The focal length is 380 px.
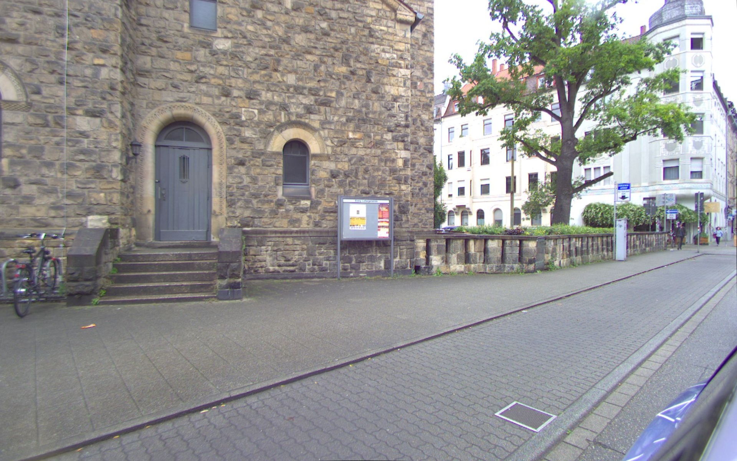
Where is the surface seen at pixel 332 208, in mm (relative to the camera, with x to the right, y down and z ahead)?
(-775, -427, 9674)

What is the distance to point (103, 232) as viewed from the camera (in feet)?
21.5

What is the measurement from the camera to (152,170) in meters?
8.60

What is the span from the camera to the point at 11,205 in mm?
6866

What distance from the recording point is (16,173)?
22.6 ft

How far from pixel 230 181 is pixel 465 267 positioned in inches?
261

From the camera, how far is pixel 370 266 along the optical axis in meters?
9.83

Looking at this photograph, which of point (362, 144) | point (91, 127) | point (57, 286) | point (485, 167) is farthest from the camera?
point (485, 167)

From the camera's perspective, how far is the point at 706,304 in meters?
7.29

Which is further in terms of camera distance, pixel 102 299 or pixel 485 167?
pixel 485 167

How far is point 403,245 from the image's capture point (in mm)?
10143

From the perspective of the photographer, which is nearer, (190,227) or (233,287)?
(233,287)

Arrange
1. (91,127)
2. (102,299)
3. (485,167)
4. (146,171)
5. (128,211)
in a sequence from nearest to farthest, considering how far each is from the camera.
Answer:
1. (102,299)
2. (91,127)
3. (128,211)
4. (146,171)
5. (485,167)

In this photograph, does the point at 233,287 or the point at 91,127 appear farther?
the point at 91,127

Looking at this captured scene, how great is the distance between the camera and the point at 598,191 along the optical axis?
1492 inches

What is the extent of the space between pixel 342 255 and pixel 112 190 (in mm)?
5023

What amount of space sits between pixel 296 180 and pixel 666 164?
36.3 metres

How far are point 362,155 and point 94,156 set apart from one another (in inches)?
227

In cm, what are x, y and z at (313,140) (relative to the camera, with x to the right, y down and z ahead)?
(-126, -206, 955)

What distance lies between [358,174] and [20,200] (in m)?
6.79

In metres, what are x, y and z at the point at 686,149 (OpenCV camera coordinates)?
(27.38, -6.24, 32.27)

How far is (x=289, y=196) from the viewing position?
939 centimetres

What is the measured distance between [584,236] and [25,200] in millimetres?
16230
